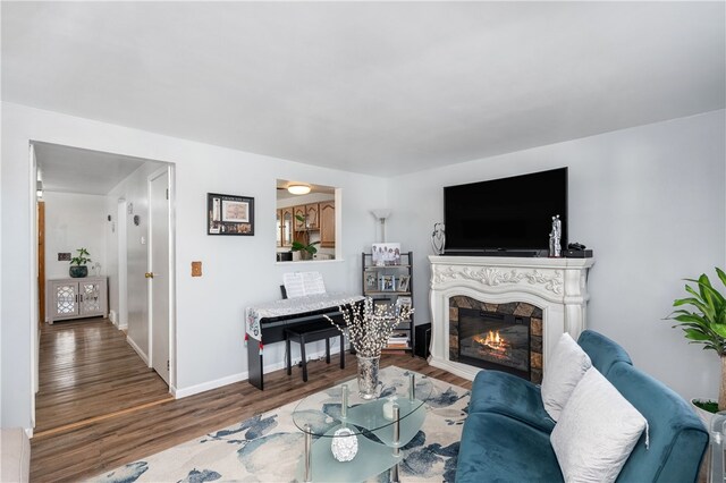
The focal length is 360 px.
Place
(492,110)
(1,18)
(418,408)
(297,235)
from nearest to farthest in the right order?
(1,18)
(418,408)
(492,110)
(297,235)

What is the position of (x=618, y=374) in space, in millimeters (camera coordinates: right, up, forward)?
(1217, -634, 1695)

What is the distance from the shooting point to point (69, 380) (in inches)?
147

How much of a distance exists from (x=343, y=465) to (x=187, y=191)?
8.99 feet

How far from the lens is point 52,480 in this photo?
2.17 metres

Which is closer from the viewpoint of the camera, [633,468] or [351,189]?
[633,468]

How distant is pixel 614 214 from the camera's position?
321 centimetres

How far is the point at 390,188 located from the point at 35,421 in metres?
4.50

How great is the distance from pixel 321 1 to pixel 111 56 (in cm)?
122

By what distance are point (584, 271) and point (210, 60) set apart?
3.42 m

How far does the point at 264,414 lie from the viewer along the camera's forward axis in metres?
2.96

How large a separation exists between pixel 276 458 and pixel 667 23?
318cm

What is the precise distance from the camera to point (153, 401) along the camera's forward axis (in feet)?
10.6

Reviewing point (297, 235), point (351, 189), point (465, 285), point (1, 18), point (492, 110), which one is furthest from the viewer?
point (297, 235)

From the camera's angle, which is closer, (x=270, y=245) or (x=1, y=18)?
(x=1, y=18)

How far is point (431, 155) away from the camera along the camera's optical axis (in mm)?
4031

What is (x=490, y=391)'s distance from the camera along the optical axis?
2232 millimetres

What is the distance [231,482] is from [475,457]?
1.45m

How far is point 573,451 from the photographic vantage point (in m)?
1.40

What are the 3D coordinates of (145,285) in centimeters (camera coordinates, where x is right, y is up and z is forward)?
(-255, -51, 418)

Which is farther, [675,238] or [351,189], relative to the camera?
[351,189]

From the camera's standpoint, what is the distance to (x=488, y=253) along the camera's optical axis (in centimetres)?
382

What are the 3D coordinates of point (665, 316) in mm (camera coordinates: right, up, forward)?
(2483, -620, 2926)
